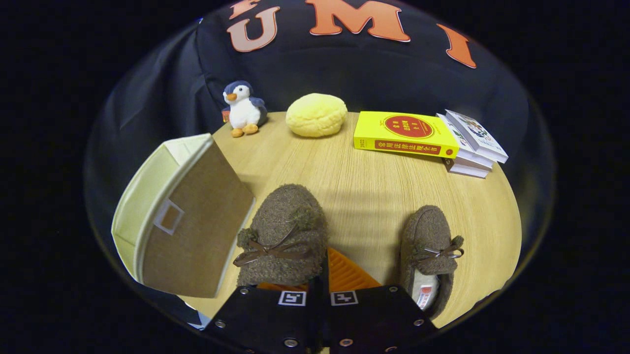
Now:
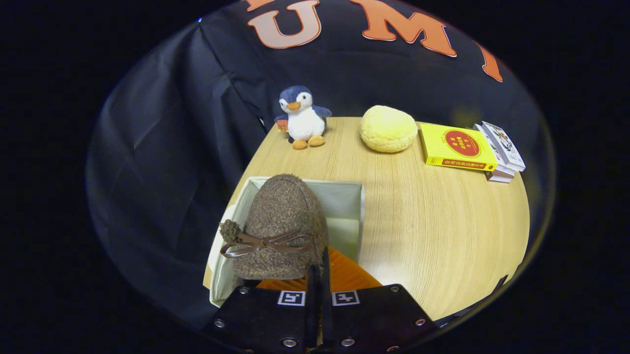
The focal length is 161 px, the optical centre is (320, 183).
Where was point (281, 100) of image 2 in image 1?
[224, 93]
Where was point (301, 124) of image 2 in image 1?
[238, 114]
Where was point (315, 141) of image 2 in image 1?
[248, 129]
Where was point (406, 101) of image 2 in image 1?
[354, 92]
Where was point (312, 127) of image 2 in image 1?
[246, 116]
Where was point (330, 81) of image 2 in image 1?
[283, 79]
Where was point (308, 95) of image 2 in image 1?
[245, 88]
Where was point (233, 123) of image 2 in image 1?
[201, 118]
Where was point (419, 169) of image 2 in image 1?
[343, 153]
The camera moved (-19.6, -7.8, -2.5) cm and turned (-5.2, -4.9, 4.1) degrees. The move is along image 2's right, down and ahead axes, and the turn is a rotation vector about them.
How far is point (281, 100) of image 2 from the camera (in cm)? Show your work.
In image 1: (224, 93)
Lens distortion: too large to triangulate
Depth ≈ 39.6 cm
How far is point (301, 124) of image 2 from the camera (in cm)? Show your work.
In image 1: (238, 114)
Lens distortion: too large to triangulate
Depth ≈ 45.8 cm
